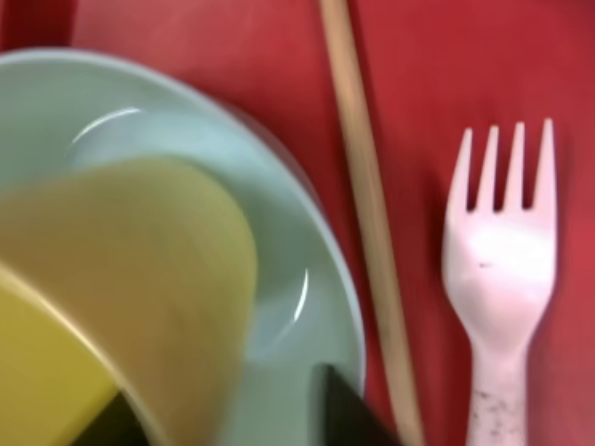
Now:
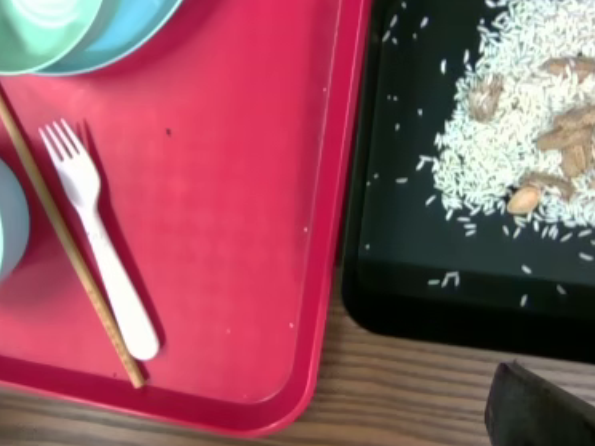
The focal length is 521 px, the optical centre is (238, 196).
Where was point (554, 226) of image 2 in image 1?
out of view
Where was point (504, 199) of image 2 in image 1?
out of view
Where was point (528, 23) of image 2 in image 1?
out of view
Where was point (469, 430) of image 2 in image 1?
out of view
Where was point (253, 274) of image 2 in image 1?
out of view
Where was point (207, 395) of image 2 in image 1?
out of view
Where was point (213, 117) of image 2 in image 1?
out of view
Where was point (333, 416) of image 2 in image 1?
out of view
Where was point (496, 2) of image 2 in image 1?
out of view
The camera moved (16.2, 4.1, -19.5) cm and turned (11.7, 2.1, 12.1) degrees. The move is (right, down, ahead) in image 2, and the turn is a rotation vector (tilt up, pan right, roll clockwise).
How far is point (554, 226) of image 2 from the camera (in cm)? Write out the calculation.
In image 1: out of view, so can't triangulate
Depth ≈ 27.5 cm
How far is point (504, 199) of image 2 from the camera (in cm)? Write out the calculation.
In image 1: out of view, so can't triangulate
Depth ≈ 27.7 cm
